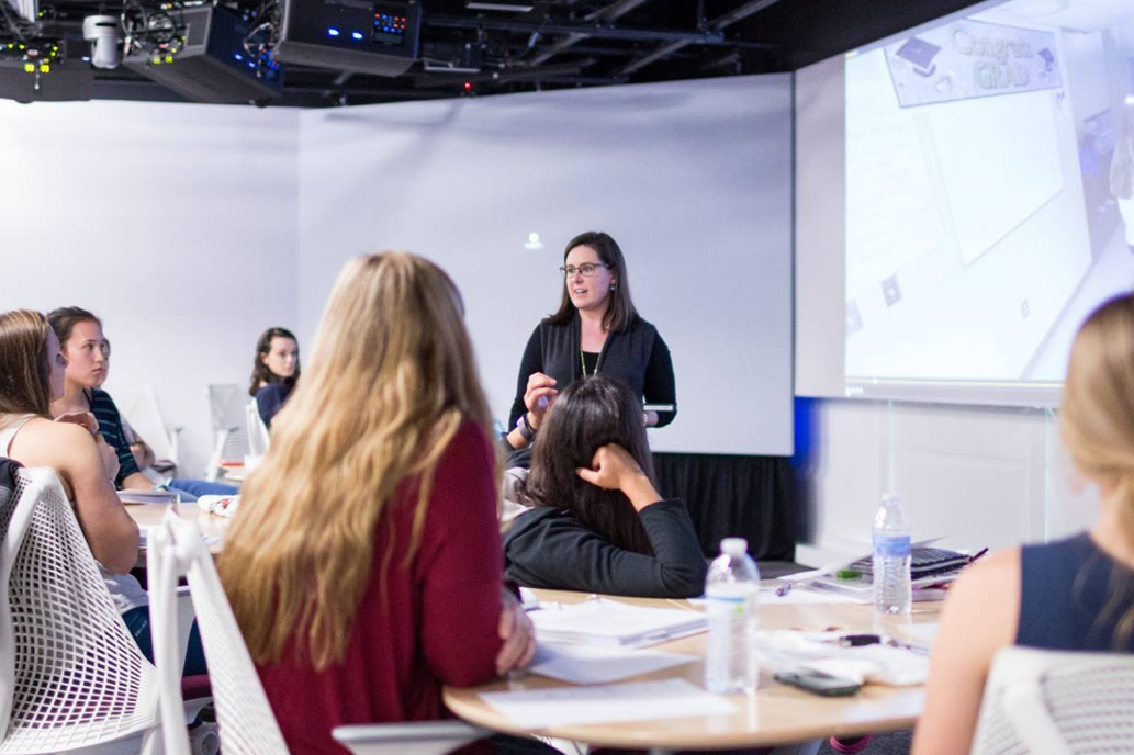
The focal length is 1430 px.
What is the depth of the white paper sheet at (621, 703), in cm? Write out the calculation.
Edge pixels: (497, 713), (723, 697)
Physical size across the view: about 30.0 cm
Size in pixels = sqrt((723 - 497)^2 + (713 - 697)^2) = 227 px
Distance from the camera = focal length * physical size / size in pixels = 1430 * 30.0 / 227 = 189.0 cm
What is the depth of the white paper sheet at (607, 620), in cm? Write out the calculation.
Edge pixels: (530, 617), (706, 623)
Physical size across the view: about 30.1 cm
Size in pixels = sqrt((706 - 530)^2 + (623 - 617)^2) = 176 px
Distance from the camera = focal length * physical size / size in pixels = 1430 * 30.1 / 176 = 244.6 cm
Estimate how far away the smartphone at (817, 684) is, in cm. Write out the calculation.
Edge pixels: (777, 672), (857, 693)
Physical size across the view: about 11.5 cm
Size in pixels = sqrt((857 - 777)^2 + (693 - 672)^2) = 83 px
Distance from the camera = focal length * physical size / size in pixels = 1430 * 11.5 / 83 = 198.1 cm
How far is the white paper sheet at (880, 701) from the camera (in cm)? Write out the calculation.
Edge pixels: (851, 701), (924, 701)
Physical size across the view: about 9.7 cm
Size in pixels = 924 - 851 = 73 px
Distance from the camera = focal length * physical size / size in pixels = 1430 * 9.7 / 73 = 190.0 cm
